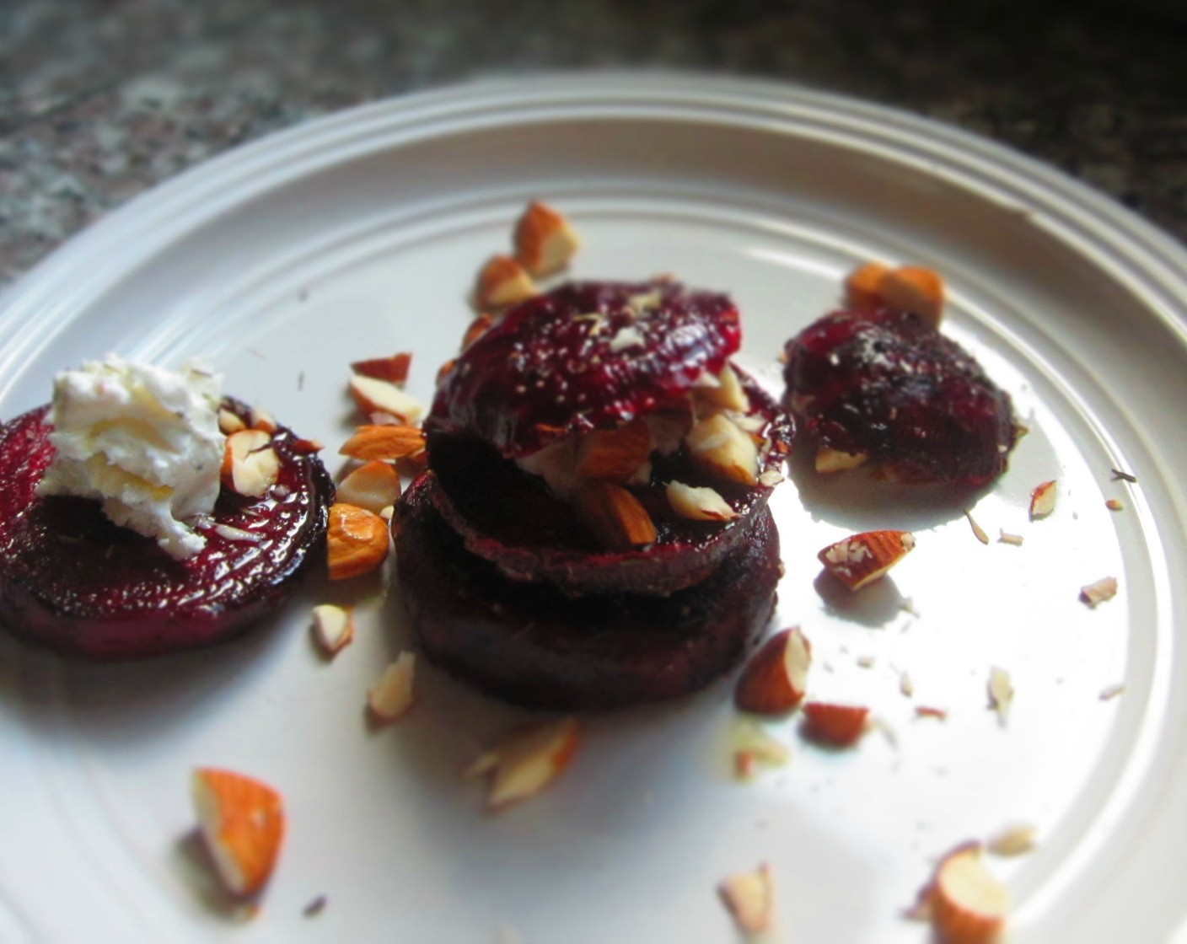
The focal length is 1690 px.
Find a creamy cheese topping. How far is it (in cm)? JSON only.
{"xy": [139, 447], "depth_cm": 21.8}
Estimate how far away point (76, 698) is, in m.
0.22
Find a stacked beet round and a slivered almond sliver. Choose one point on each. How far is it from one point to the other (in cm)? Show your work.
Stacked beet round: pixel (595, 502), depth: about 21.3 cm
Slivered almond sliver: pixel (866, 556), depth: about 23.1 cm
Difference across the image: about 3.8 cm
Depth difference = 23.1 - 21.3 = 1.8 cm
Distance = sqrt(difference across the image^2 + depth difference^2) = sqrt(3.8^2 + 1.8^2) = 4.2 cm
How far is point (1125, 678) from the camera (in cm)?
22.1
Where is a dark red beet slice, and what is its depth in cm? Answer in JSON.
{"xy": [578, 630], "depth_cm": 21.5}
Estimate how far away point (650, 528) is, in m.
0.21
